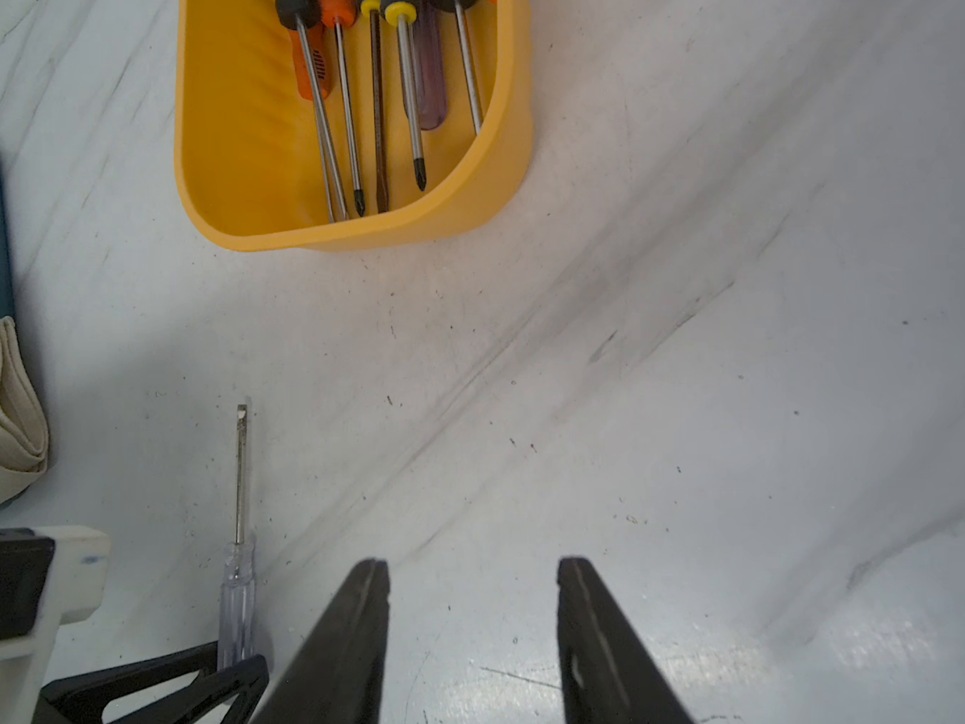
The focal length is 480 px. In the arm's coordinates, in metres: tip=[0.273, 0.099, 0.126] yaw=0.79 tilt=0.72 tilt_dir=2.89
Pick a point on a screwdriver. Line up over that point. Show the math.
Screwdriver: at (242, 536)
Spot straight below the gripper: (587, 482)
Error right in the image ≈ -0.191 m
Error up in the image ≈ -0.043 m
Image right, in the arm's axes = (cos(yaw), sin(yaw)) = (cos(0.79), sin(0.79)) = (0.704, 0.710)
Image up, in the arm's axes = (-sin(yaw), cos(yaw)) = (-0.710, 0.704)
Move = error right * image right + error up * image up = -0.191 * (0.704, 0.710) + (-0.043) * (-0.710, 0.704) = (-0.104, -0.166) m
New position = tip + move = (0.273, 0.099) + (-0.104, -0.166) = (0.169, -0.067) m
Length of the move = sqrt((-0.104)^2 + (-0.166)^2) = 0.196 m
Already lined up (within 0.02 m)? 0.196 >= 0.02, so no
